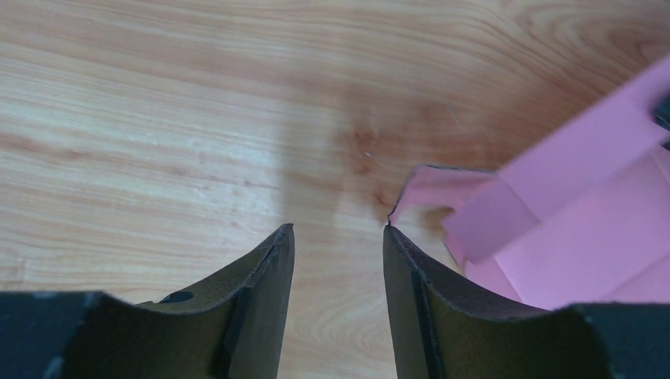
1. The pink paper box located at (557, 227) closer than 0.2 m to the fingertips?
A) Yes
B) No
A) Yes
